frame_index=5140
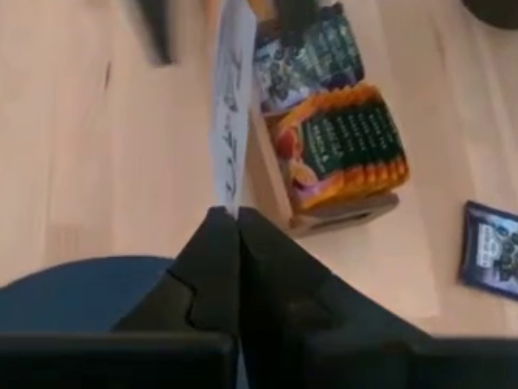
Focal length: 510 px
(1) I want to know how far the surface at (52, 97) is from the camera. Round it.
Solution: In camera coordinates, the surface at (52, 97) has a depth of 38 centimetres.
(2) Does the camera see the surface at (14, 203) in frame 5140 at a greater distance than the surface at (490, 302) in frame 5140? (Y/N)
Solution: N
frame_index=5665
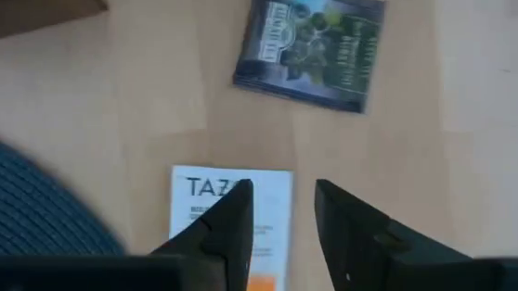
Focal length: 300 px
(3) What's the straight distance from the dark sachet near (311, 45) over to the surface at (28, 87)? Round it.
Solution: The real-world distance between the dark sachet near (311, 45) and the surface at (28, 87) is approximately 15 centimetres.
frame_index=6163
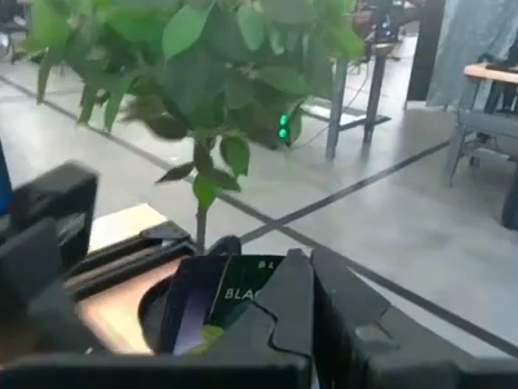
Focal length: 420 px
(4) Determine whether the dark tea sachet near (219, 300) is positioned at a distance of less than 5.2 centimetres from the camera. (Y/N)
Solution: N
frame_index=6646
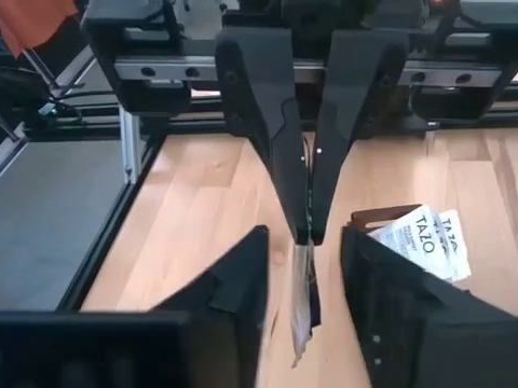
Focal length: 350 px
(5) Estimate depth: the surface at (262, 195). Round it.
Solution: The image puts the surface at (262, 195) at a depth of 47 centimetres.
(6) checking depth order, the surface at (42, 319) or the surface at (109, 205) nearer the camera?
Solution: For the surface at (42, 319) versus the surface at (109, 205), closer to the camera is the surface at (42, 319).
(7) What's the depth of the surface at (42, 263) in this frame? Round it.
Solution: Seen from the camera, the surface at (42, 263) lies at a depth of 156 centimetres.
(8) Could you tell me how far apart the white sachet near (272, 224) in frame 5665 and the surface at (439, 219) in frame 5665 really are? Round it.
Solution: Straight-line distance, the white sachet near (272, 224) in frame 5665 to the surface at (439, 219) in frame 5665: 10 centimetres.
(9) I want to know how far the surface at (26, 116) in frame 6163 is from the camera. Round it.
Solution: Along the camera's viewing axis, the surface at (26, 116) in frame 6163 is 371 centimetres out.
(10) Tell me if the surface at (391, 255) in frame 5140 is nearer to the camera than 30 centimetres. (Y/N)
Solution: N
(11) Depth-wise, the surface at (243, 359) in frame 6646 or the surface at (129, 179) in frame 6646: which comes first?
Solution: Of the surface at (243, 359) in frame 6646 and the surface at (129, 179) in frame 6646, the lower depth value goes to the surface at (243, 359) in frame 6646.
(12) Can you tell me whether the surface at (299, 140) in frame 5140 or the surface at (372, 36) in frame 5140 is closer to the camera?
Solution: Of the surface at (299, 140) in frame 5140 and the surface at (372, 36) in frame 5140, the lower depth value goes to the surface at (299, 140) in frame 5140.
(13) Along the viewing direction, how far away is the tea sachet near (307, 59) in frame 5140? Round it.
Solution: Relative to the camera, the tea sachet near (307, 59) in frame 5140 sits at a depth of 37 centimetres.
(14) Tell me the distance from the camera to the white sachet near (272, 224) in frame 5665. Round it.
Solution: The distance between the camera and the white sachet near (272, 224) in frame 5665 comes out to 17 centimetres.
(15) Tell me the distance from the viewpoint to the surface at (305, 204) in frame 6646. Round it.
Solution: The estimated depth of the surface at (305, 204) in frame 6646 from the camera is 12 centimetres.
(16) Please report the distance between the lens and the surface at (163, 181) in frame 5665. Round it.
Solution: The image puts the surface at (163, 181) in frame 5665 at a depth of 17 centimetres.
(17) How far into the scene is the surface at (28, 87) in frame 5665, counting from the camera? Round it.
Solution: Looking through the camera, the surface at (28, 87) in frame 5665 is about 15 centimetres away.
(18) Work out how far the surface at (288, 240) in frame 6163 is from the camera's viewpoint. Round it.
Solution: The surface at (288, 240) in frame 6163 appears at a camera distance of 236 centimetres.
